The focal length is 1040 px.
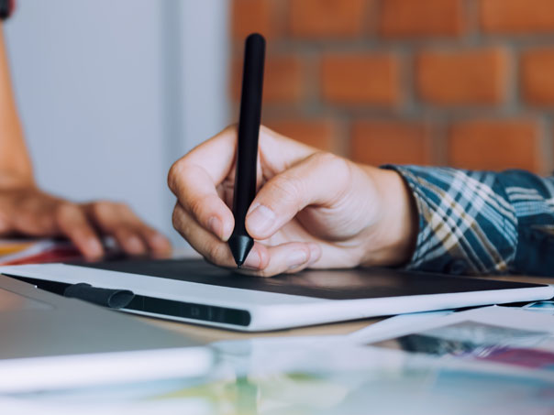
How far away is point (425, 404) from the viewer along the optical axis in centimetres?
38

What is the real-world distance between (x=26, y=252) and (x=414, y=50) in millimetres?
1048

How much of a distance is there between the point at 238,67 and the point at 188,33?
0.46 feet

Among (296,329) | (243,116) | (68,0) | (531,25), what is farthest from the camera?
(68,0)

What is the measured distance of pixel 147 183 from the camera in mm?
2227

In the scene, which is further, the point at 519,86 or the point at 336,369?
the point at 519,86

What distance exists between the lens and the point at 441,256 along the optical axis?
31.4 inches

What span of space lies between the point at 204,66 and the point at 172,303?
1583 mm

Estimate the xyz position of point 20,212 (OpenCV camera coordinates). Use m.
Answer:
(-0.25, 0.01, 1.02)

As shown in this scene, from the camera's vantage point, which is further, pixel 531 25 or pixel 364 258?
pixel 531 25

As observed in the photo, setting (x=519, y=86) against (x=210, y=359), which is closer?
(x=210, y=359)

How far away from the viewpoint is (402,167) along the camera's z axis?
0.83 metres

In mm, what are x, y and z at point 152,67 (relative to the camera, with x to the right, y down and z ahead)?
(-263, -296, 2195)

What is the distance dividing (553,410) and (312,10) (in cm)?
160

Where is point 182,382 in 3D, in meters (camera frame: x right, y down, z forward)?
(-0.04, 0.07, 0.41)

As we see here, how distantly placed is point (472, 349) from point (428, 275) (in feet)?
0.77

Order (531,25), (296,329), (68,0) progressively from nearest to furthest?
(296,329) → (531,25) → (68,0)

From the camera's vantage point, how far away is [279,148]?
0.78 meters

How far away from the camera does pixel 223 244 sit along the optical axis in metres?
0.69

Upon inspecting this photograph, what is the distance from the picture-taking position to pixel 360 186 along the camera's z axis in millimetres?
742

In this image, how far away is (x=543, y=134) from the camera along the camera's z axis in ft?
5.57

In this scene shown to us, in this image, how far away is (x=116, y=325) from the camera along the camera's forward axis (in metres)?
0.46
